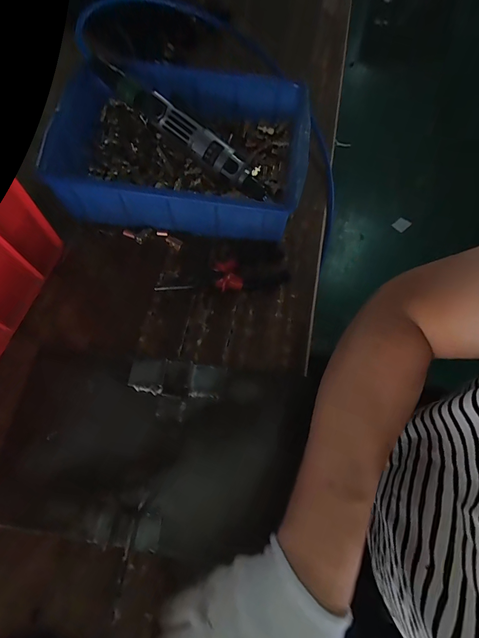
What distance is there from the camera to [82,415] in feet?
1.159

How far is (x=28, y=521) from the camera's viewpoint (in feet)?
1.036

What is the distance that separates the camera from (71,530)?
31.8cm

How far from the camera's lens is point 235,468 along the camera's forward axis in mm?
338

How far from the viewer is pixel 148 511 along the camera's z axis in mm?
325

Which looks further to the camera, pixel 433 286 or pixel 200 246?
pixel 200 246

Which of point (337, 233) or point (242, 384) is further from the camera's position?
point (337, 233)

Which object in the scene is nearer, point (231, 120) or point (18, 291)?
point (18, 291)

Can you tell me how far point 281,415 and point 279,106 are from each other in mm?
387

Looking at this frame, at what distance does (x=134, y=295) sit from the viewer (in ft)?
1.380

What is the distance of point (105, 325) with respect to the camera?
40.7 cm

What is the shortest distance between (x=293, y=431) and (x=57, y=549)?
25.2cm

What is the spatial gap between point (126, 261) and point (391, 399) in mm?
334

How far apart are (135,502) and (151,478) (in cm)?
2.4

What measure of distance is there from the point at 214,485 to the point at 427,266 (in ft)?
0.944

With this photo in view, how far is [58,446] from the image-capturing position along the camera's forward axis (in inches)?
13.44

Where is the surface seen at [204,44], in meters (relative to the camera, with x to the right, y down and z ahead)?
(-0.055, -0.426, 0.542)

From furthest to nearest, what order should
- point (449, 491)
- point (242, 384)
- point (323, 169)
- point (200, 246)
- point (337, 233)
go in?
point (337, 233) > point (323, 169) > point (200, 246) > point (242, 384) > point (449, 491)

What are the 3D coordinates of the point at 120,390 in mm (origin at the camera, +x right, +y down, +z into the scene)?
(-123, 74, 361)

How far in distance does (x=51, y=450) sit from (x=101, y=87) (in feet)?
1.446

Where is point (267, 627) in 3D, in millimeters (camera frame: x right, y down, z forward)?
(20, 216, 245)

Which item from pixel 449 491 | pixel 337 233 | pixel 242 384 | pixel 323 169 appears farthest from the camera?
pixel 337 233

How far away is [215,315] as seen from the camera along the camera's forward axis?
0.415 meters
